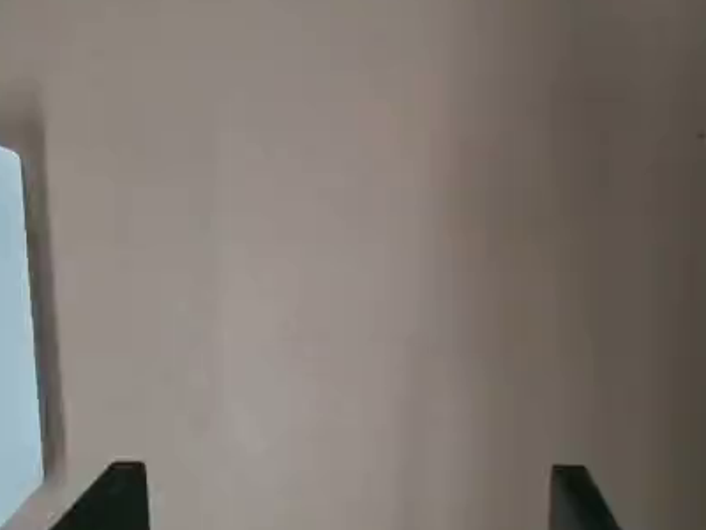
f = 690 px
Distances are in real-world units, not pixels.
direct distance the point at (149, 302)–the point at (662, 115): 48.2 cm
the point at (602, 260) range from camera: 59.6 cm
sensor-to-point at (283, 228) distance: 60.7 cm
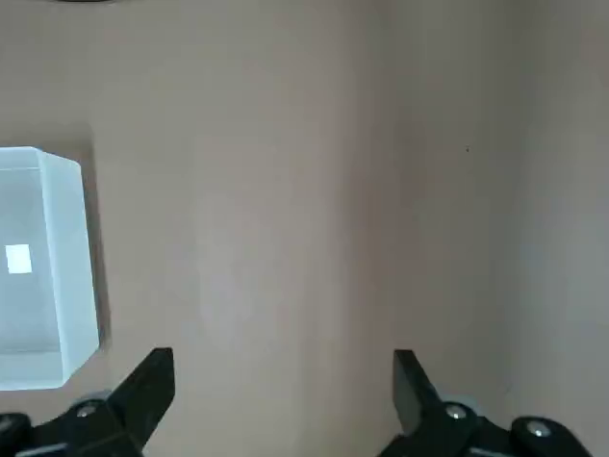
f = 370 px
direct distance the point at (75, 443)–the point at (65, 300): 51.3 cm
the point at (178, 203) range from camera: 58.1 cm
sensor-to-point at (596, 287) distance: 59.4 cm
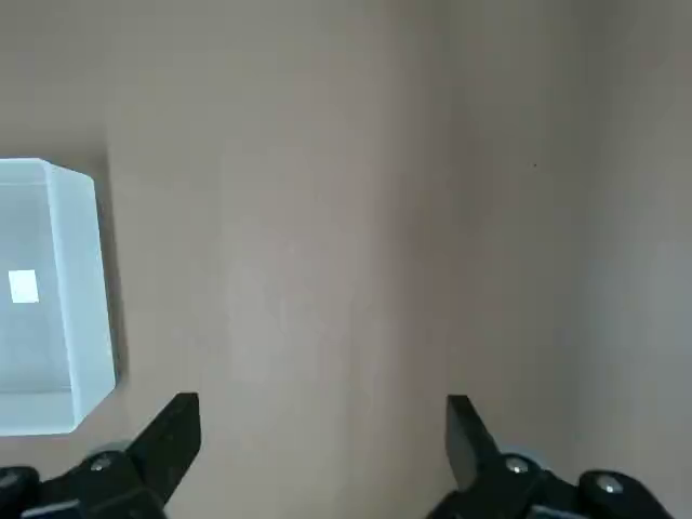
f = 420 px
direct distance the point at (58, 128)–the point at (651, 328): 86.5 cm
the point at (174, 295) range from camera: 58.3 cm
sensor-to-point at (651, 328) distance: 59.2 cm
